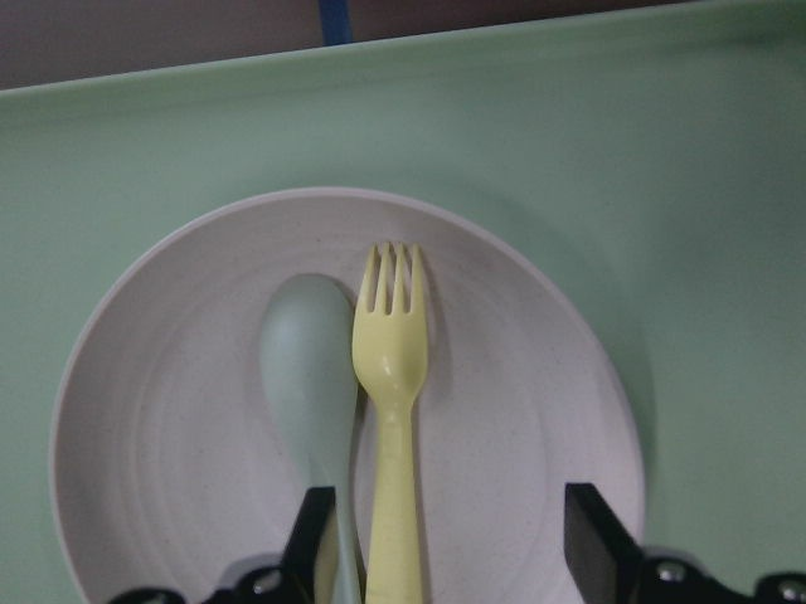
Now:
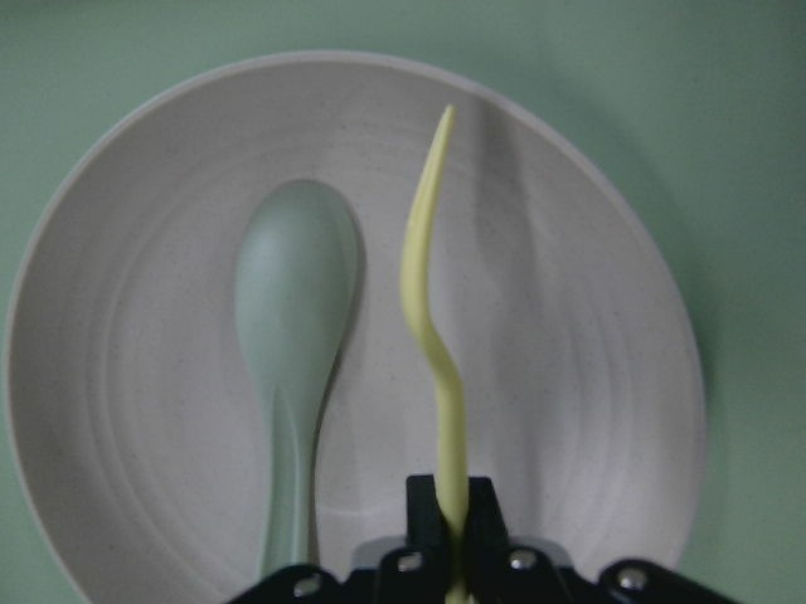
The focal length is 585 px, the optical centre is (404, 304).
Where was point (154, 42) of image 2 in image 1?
[188, 160]
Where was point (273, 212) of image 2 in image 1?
[290, 306]
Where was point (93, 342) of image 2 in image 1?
[129, 411]
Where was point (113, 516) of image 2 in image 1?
[141, 563]
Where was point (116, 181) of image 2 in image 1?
[159, 280]
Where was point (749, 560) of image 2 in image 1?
hidden
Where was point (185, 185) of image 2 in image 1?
[215, 282]
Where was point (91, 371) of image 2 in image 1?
[125, 436]
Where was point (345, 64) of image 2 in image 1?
[354, 198]
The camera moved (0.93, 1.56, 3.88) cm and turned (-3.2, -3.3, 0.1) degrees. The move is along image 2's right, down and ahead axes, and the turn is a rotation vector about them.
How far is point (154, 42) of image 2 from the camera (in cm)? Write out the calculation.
Same point in image 1: (188, 160)
Lens distortion: small
Corrected for the turn = (188, 160) rotated by (3.2, 3.3, -0.1) degrees = (222, 128)
Parallax in y = 128 − 42 = 86 px
Pixels from centre = 128 − 304 = -176 px
Depth = (focal length × move down − pixels from centre × move ahead) / parallax = (585 × 1.56 − (-176) × 3.88) / 86 = (912.6 − (-682.88)) / 86 = 1595.48 / 86 = 18.6 cm
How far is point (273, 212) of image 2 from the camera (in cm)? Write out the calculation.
Same point in image 1: (290, 306)
Lens distortion: small
Corrected for the turn = (290, 306) rotated by (3.2, 3.3, -0.1) degrees = (324, 274)
Parallax in y = 274 − 212 = 62 px
Pixels from centre = 274 − 304 = -30 px
Depth = (focal length × move down − pixels from centre × move ahead) / parallax = (585 × 1.56 − (-30) × 3.88) / 62 = (912.6 − (-116.4)) / 62 = 1029 / 62 = 16.6 cm
